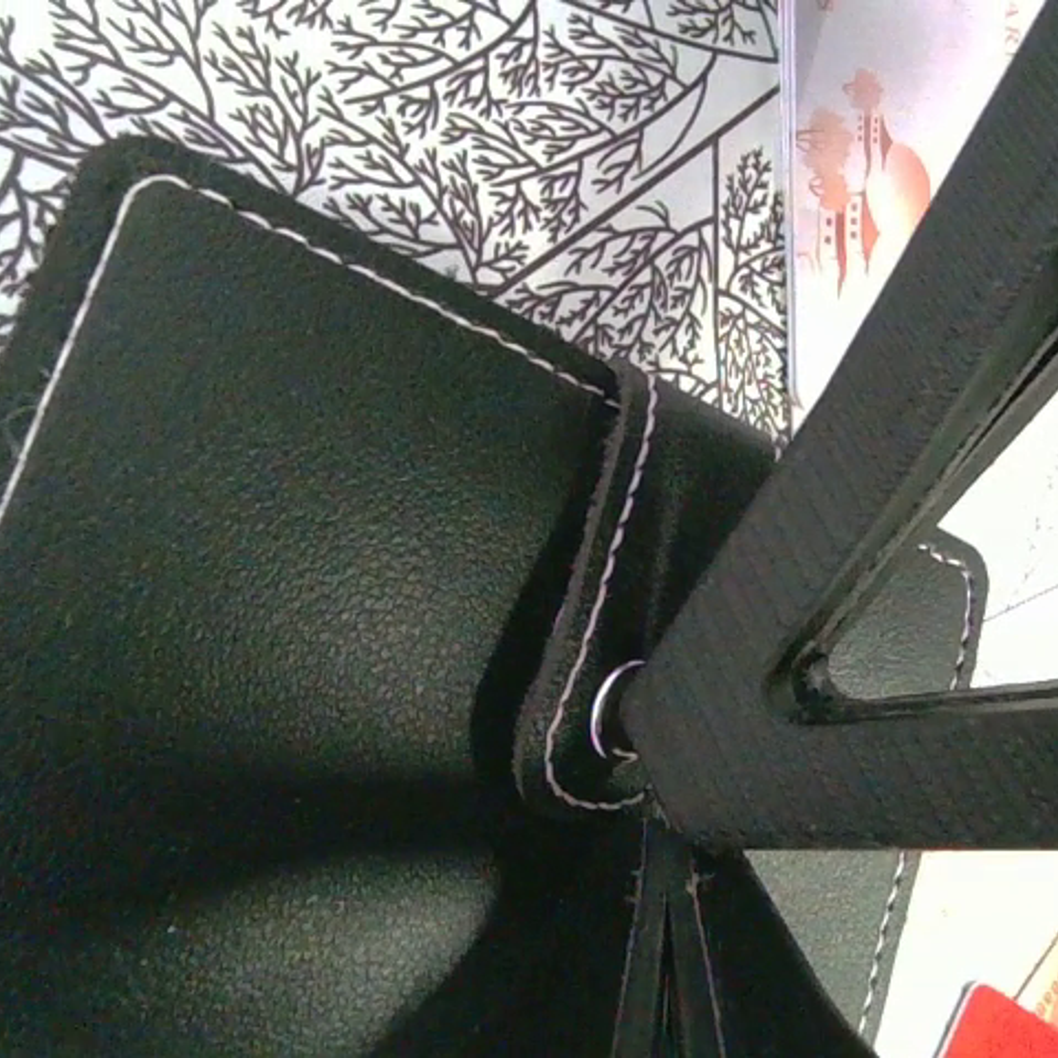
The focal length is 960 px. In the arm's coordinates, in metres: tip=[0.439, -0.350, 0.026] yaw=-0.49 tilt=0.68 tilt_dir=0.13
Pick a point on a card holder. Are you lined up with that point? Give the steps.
Card holder: at (221, 618)
Where the gripper would land if lowered straight down: (589, 820)
Gap right in the picture ≈ -0.040 m
Gap up in the picture ≈ 0.028 m
Picture right, in the arm's axes = (cos(yaw), sin(yaw)) = (cos(-0.49), sin(-0.49)) = (0.882, -0.471)
Picture up, in the arm's axes = (-sin(yaw), cos(yaw)) = (0.471, 0.882)
Move = gap right × picture right + gap up × picture up = -0.040 × (0.882, -0.471) + 0.028 × (0.471, 0.882) = (-0.022, 0.044) m
Target = tip + move = (0.439, -0.350) + (-0.022, 0.044) = (0.417, -0.306) m
Length of the move = √((-0.022)² + 0.044²) = 0.049 m
Lined up (within 0.02 m)? 0.049 ≥ 0.02, so no
